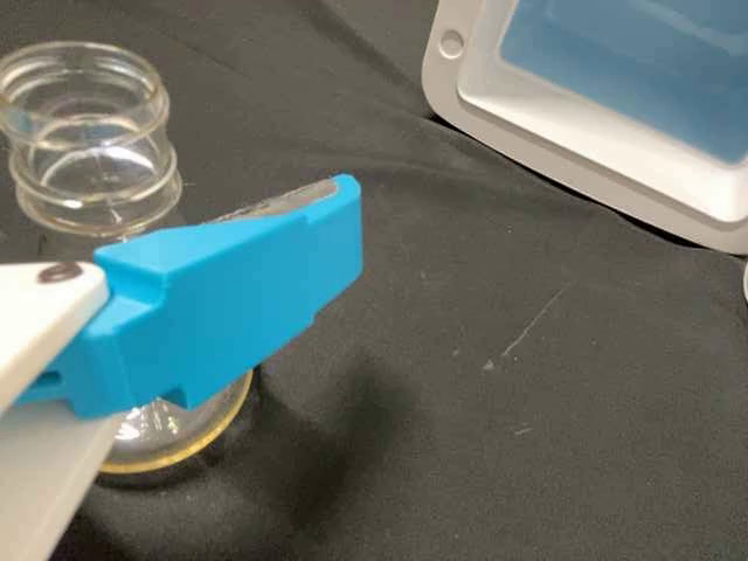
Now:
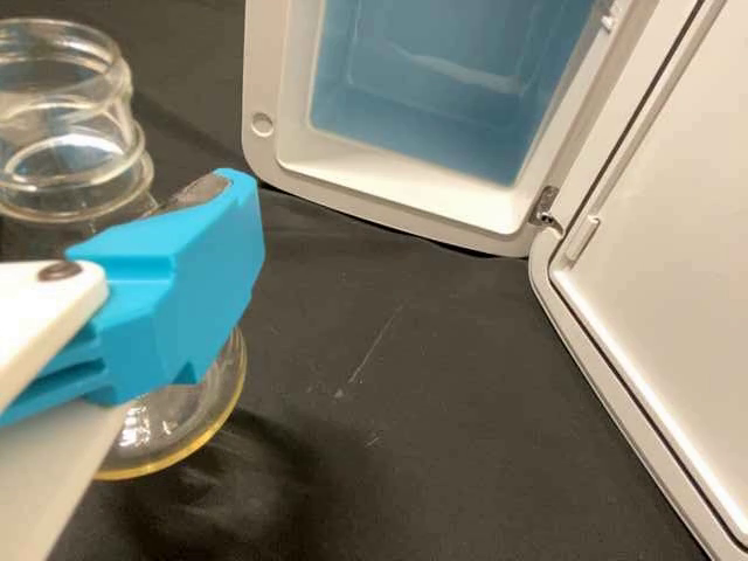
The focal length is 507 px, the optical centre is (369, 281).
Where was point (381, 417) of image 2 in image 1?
[535, 407]
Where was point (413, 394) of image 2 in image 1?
[576, 389]
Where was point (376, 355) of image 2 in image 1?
[538, 333]
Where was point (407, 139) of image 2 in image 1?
[609, 89]
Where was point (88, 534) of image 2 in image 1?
[209, 448]
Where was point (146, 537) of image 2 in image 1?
[265, 468]
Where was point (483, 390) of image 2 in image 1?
[666, 406]
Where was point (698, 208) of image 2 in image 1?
out of view
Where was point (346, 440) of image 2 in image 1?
[491, 421]
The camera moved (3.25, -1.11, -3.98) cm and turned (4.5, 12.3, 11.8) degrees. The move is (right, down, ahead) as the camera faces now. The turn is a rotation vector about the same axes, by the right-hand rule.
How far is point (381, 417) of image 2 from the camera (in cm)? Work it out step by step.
Match in image 1: (535, 407)
Lens distortion: small
With the camera's turn undone = (535, 407) rotated by (-4.5, -12.3, -11.8) degrees = (449, 418)
Disparity in x = 449 - 381 = 68 px
Pixels from centre = 449 - 369 = 80 px
Depth = (focal length · move right - pixels from centre · move ahead) / disparity = (507 · 3.25 - 80 · (-3.98)) / 68 = (1647.75 - (-318.4)) / 68 = 1966.15 / 68 = 28.9 cm
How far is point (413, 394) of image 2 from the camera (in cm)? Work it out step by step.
Match in image 1: (576, 389)
Lens distortion: small
With the camera's turn undone = (576, 389) rotated by (-4.5, -12.3, -11.8) degrees = (481, 391)
Disparity in x = 481 - 413 = 68 px
Pixels from centre = 481 - 369 = 112 px
Depth = (focal length · move right - pixels from centre · move ahead) / disparity = (507 · 3.25 - 112 · (-3.98)) / 68 = (1647.75 - (-445.76)) / 68 = 2093.51 / 68 = 30.8 cm
